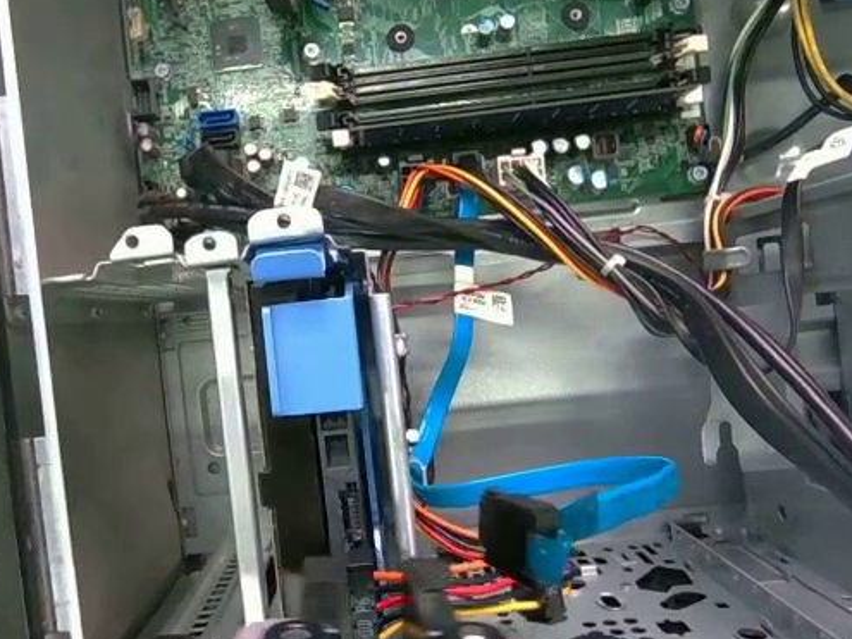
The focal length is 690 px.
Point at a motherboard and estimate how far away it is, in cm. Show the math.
Pixel: (364, 42)
Opposite edges: (128, 55), (703, 55)
Apparent size = 703 - 128 = 575 px
Actual size ≈ 24.1 cm
Distance from the camera = focal length × actual size / apparent size = 690 × 24.1 / 575 = 28.9 cm
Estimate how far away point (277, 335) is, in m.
0.159
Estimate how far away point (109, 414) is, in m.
0.241
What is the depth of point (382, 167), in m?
0.293
